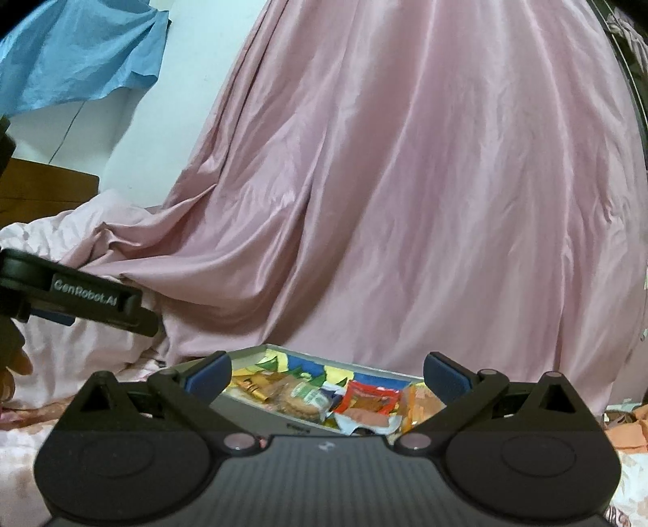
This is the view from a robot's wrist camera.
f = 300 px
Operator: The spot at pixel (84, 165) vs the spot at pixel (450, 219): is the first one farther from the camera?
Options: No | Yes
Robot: Yes
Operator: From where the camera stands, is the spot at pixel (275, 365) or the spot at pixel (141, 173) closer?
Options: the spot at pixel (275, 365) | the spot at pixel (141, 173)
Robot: the spot at pixel (275, 365)
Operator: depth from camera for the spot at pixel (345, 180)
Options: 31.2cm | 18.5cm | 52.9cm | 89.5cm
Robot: 52.9cm
